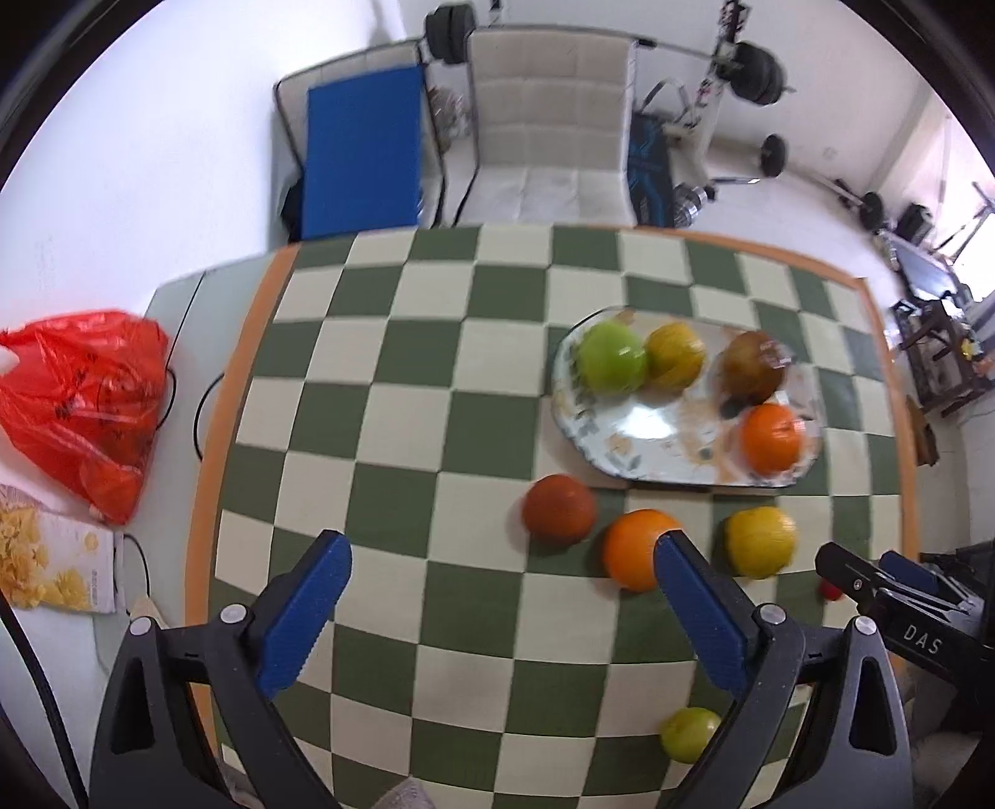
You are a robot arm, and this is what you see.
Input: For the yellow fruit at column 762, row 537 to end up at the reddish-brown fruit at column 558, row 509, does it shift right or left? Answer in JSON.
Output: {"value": "left"}
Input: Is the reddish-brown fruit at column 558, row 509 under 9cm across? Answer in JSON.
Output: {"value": true}
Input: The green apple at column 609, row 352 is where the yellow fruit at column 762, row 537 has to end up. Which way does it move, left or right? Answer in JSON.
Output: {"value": "left"}
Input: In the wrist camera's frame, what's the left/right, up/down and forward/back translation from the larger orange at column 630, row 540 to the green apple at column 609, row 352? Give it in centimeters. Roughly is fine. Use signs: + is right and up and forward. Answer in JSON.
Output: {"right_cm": -1, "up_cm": 13, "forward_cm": 3}
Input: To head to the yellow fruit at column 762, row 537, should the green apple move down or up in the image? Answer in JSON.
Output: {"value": "down"}
